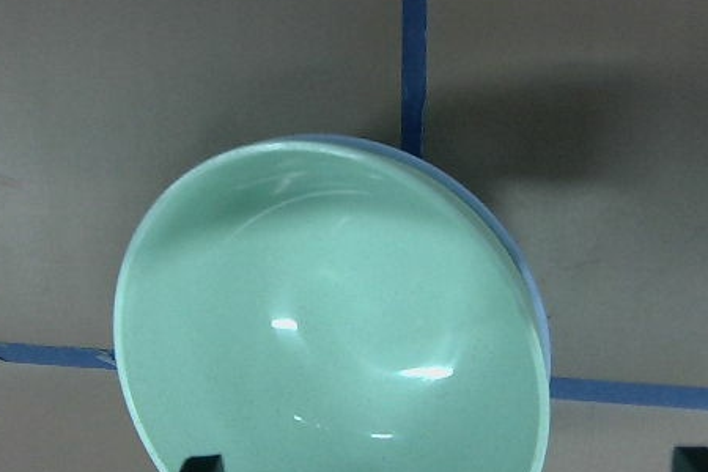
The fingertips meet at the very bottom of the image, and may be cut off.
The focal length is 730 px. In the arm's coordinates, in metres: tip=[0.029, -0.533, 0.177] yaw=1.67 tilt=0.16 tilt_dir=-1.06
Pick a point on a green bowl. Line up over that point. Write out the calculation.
Green bowl: pixel (337, 362)
Spot straight below the gripper: (465, 295)
Error right in the picture ≈ -0.053 m
Error up in the picture ≈ -0.031 m
Picture right, in the arm's axes = (cos(yaw), sin(yaw)) = (cos(1.67), sin(1.67)) = (-0.099, 0.995)
Picture up, in the arm's axes = (-sin(yaw), cos(yaw)) = (-0.995, -0.099)
Move = error right × picture right + error up × picture up = -0.053 × (-0.099, 0.995) + (-0.031) × (-0.995, -0.099) = (0.036, -0.050) m
Goal = tip + move = (0.029, -0.533) + (0.036, -0.050) = (0.065, -0.583) m
Distance to move = √(0.036² + (-0.050)²) = 0.062 m
Lined up before moving (within 0.02 m)? 0.062 ≥ 0.02, so no
